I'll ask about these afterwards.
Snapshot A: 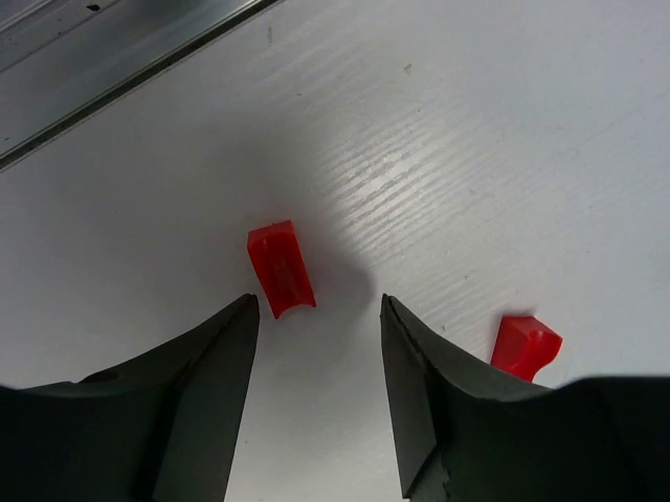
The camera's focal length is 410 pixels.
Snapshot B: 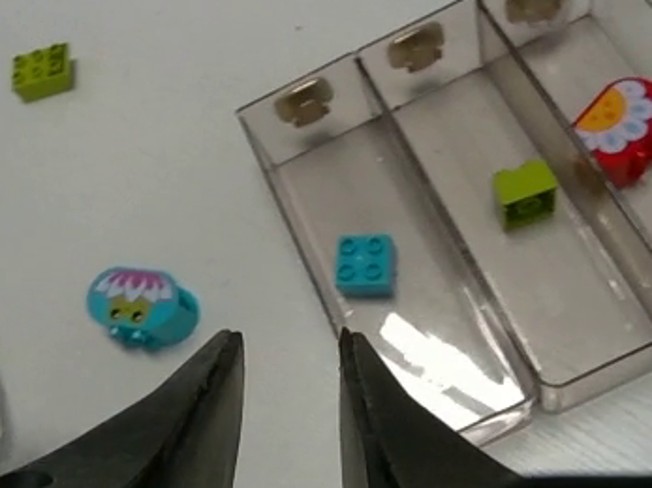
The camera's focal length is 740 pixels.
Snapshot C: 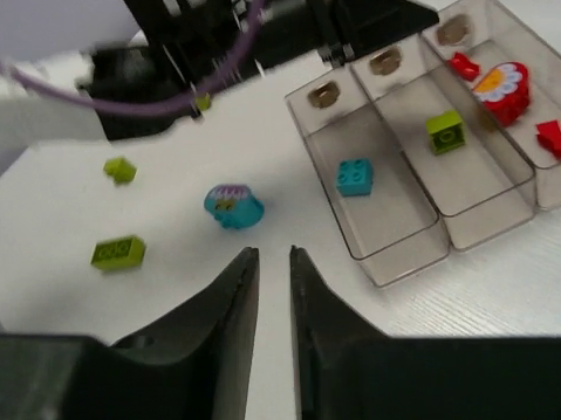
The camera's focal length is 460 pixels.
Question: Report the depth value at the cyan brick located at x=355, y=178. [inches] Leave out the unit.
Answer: 18.0

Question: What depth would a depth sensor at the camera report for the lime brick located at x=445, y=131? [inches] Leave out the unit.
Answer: 17.2

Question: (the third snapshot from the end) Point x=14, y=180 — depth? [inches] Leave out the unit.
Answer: 5.0

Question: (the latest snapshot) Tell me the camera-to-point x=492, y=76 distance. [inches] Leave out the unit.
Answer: 17.1

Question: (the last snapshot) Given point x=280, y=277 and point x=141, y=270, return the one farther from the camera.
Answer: point x=141, y=270

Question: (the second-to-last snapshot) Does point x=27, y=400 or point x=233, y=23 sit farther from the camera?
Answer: point x=233, y=23

